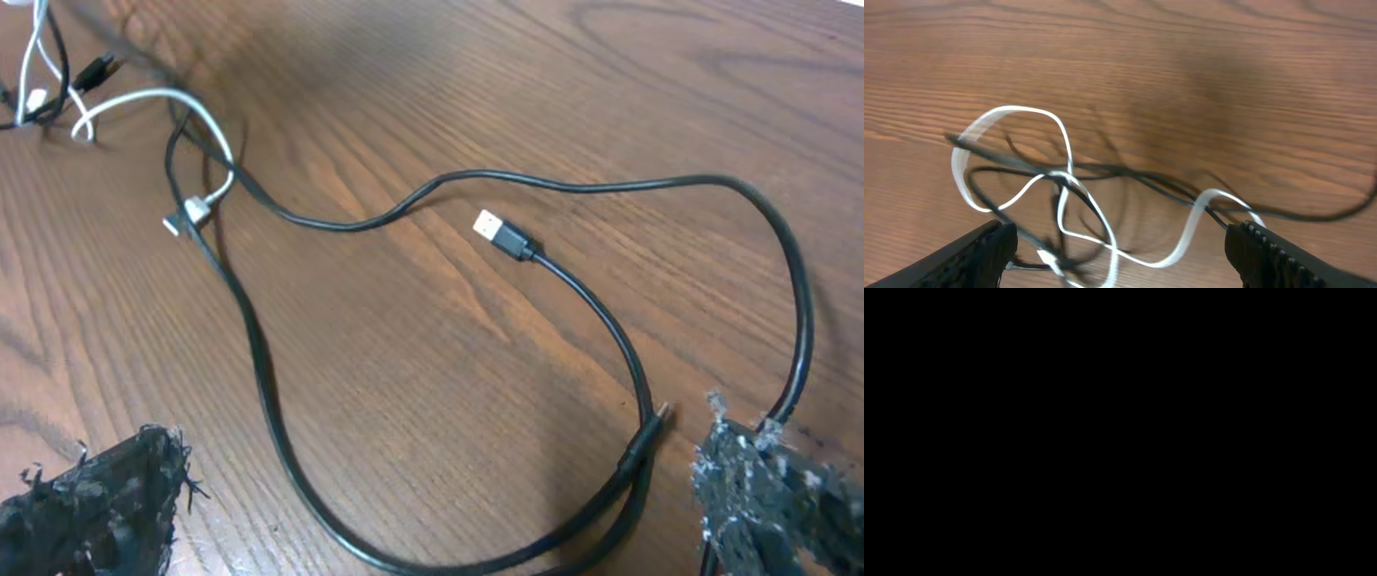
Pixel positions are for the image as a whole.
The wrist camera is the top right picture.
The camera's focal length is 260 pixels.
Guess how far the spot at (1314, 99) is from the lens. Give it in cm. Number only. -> 29.1
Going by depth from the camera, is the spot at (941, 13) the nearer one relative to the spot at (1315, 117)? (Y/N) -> N.
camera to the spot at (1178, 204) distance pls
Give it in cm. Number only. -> 27.7
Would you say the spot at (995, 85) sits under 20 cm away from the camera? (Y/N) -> N.
